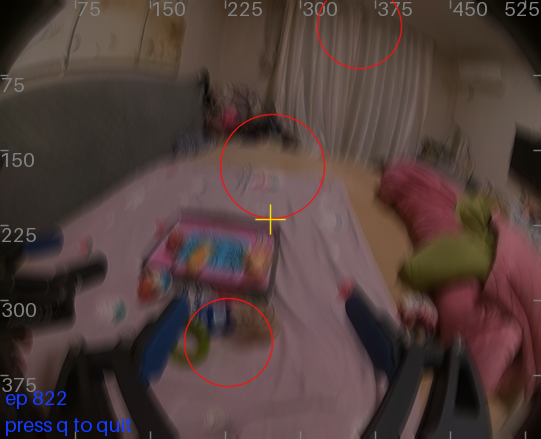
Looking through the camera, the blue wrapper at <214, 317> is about 13.0 in away.
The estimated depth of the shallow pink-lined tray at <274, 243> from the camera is 21.9 in.
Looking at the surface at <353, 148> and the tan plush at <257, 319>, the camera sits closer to the tan plush at <257, 319>.
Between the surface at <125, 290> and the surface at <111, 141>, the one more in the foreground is the surface at <125, 290>.
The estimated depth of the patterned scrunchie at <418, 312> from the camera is 13.0 in.
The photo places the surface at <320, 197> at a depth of 32.2 in.
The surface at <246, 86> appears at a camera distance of 85.5 in.
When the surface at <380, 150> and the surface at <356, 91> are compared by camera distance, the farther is the surface at <380, 150>.
